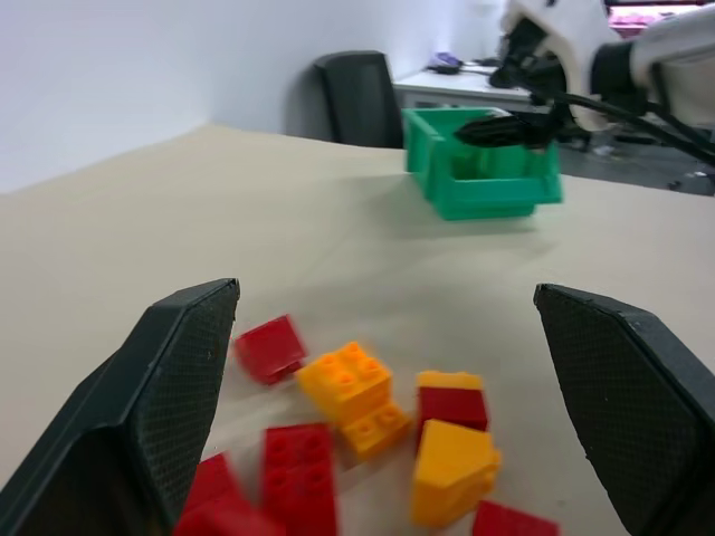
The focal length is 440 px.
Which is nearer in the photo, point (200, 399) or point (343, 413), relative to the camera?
point (200, 399)

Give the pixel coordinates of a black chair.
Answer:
(358, 94)

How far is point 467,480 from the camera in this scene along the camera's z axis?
18.8 cm

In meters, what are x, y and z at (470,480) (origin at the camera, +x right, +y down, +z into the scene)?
(0.049, 0.091, 0.189)

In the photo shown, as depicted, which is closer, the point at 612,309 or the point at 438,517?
the point at 612,309

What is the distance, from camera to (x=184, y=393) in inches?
2.78

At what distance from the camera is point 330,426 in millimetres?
244

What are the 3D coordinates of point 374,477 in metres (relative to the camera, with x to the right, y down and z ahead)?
(0.009, 0.104, 0.221)

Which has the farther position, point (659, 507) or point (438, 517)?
point (438, 517)

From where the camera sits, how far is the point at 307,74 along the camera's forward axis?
0.97 meters

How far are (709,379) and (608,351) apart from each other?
0.01 m

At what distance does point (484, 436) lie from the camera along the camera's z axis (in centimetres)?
20.1

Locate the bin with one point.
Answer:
(480,195)

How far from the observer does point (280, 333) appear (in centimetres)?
28.6

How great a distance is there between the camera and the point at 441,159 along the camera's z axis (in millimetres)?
458

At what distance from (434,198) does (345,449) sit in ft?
1.10

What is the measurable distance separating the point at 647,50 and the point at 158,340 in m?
0.34

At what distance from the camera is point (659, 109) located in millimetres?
280

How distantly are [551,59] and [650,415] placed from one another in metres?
0.31
